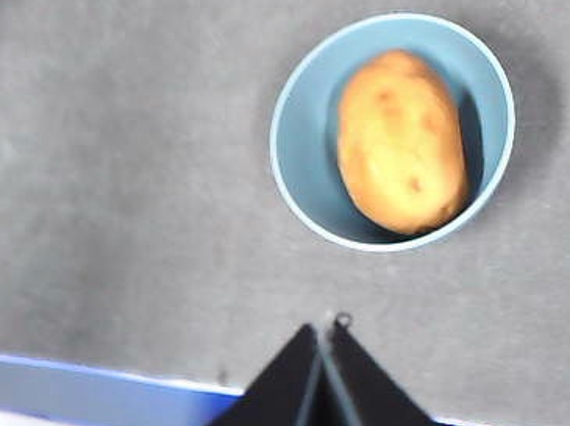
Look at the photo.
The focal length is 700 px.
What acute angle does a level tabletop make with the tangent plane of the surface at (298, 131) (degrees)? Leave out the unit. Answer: 66
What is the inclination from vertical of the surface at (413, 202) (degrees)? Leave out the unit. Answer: 51
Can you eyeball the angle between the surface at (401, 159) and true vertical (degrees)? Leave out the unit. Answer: 71
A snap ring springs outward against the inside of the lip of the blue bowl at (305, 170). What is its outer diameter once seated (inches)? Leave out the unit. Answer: 4.5
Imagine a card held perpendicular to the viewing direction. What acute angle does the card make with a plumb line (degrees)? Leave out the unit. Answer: 64
